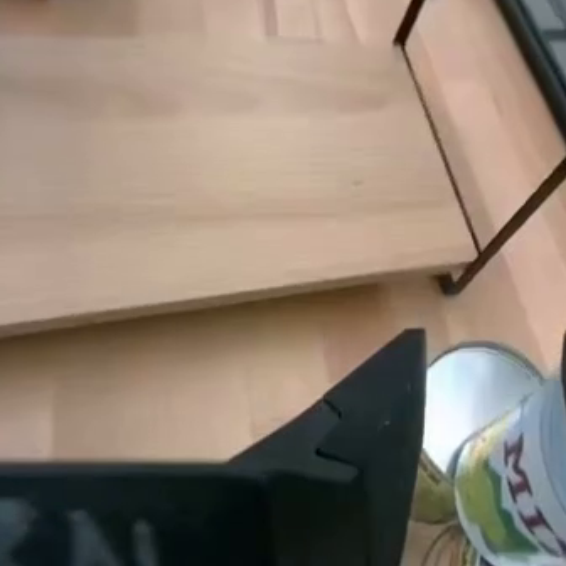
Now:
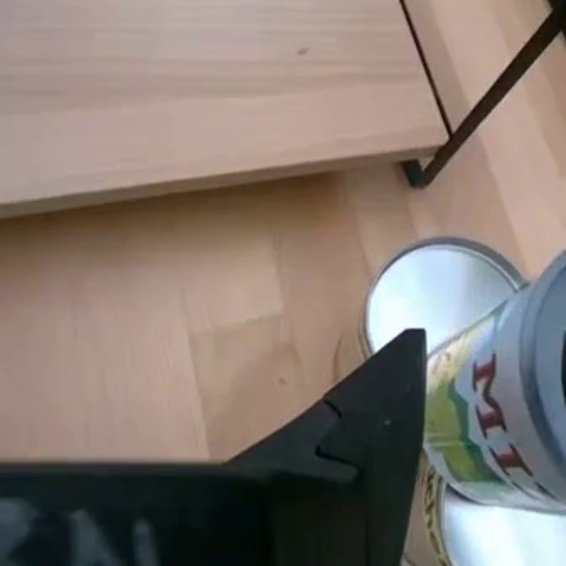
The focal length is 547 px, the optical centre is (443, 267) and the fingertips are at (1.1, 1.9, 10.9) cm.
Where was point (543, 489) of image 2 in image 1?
[563, 545]
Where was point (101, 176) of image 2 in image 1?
[190, 286]
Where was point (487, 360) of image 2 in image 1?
[516, 438]
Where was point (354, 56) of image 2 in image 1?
[397, 188]
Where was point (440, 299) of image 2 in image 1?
[474, 394]
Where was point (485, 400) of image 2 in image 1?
[515, 471]
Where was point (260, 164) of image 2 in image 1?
[315, 277]
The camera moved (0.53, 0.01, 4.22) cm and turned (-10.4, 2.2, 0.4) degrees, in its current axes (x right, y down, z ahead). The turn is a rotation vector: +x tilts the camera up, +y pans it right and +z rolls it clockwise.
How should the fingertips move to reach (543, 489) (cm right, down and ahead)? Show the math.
In image 1: (563, 545)
Lens distortion: small
Without the rotation = (563, 545) rotated by (10.4, -2.2, -0.4) degrees = (535, 427)
Disparity in y = 427 − 489 = -62 px
Pixels from centre = 427 − 267 = 160 px
Depth = (focal length × move down − pixels from centre × move ahead) / disparity = (547 × 0.01 − 160 × 4.22) / (-62) = (5.47 − 675.2) / (-62) = -669.73 / (-62) = 10.8 cm
Right of the camera = (x − centre x) × depth / focal length = (543 − 443) × 10.8 / 547 = 2.0 cm
Down from the camera = (y − centre y) × depth / focal length = (489 − 267) × 10.8 / 547 = 4.4 cm
Offset = (right, down, depth) − fingertips = (2.0, 4.4, 10.8) − (1.1, 1.9, 10.9) = (0.9, 2.5, -0.1) cm
Would closing now pinch that exact spot? no
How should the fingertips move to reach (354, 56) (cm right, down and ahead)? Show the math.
In image 1: (397, 188)
Lens distortion: small
Without the rotation = (397, 188) rotated by (10.4, -2.2, -0.4) degrees = (372, 83)
Disparity in y = 83 − 56 = 27 px
Pixels from centre = 83 − 267 = -184 px
Depth = (focal length × move down − pixels from centre × move ahead) / disparity = (547 × 0.01 − (-184) × 4.22) / 27 = (5.47 − (-776.48)) / 27 = 781.95 / 27 = 29.0 cm
Right of the camera = (x − centre x) × depth / focal length = (354 − 443) × 29.0 / 547 = -4.7 cm
Down from the camera = (y − centre y) × depth / focal length = (56 − 267) × 29.0 / 547 = -11.2 cm
Offset = (right, down, depth) − fingertips = (-4.7, -11.2, 29.0) − (1.1, 1.9, 10.9) = (-5.8, -13.1, 18.1) cm
Would closing now pinch that exact spot? no
